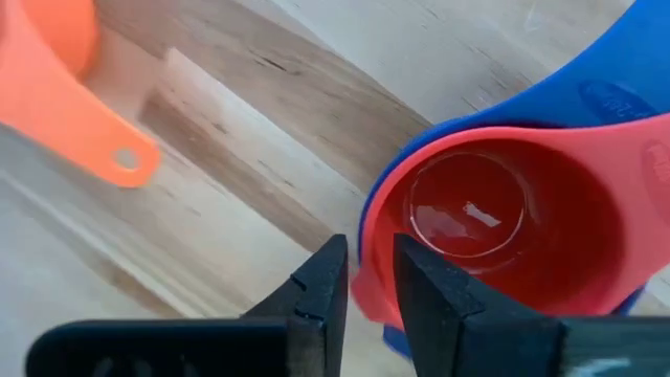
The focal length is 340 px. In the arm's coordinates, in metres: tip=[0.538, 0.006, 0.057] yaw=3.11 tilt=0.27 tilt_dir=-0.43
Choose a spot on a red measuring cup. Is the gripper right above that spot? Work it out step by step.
Red measuring cup: pixel (536, 203)
Where the gripper would land: (374, 247)
Error right in the picture ≈ 0.055 m
Error up in the picture ≈ 0.009 m
Picture right, in the arm's axes = (cos(yaw), sin(yaw)) = (cos(3.11), sin(3.11)) = (-1.000, 0.032)
Picture up, in the arm's axes = (-sin(yaw), cos(yaw)) = (-0.032, -1.000)
Move = error right × picture right + error up × picture up = 0.055 × (-1.000, 0.032) + 0.009 × (-0.032, -1.000) = (-0.055, -0.007) m
New position = tip + move = (0.538, 0.006) + (-0.055, -0.007) = (0.483, -0.001) m
Length of the move = √((-0.055)² + (-0.007)²) = 0.055 m
Lined up (within 0.02 m)? 0.055 ≥ 0.02, so no
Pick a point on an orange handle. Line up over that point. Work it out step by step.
Orange handle: pixel (52, 109)
Where the gripper would land: (374, 247)
Error right in the picture ≈ -0.130 m
Error up in the picture ≈ 0.042 m
Picture right, in the arm's axes = (cos(yaw), sin(yaw)) = (cos(3.11), sin(3.11)) = (-1.000, 0.032)
Picture up, in the arm's axes = (-sin(yaw), cos(yaw)) = (-0.032, -1.000)
Move = error right × picture right + error up × picture up = -0.130 × (-1.000, 0.032) + 0.042 × (-0.032, -1.000) = (0.129, -0.046) m
New position = tip + move = (0.538, 0.006) + (0.129, -0.046) = (0.667, -0.040) m
Length of the move = √(0.129² + (-0.046)²) = 0.137 m
Lined up before moving (within 0.02 m)? 0.137 ≥ 0.02, so no
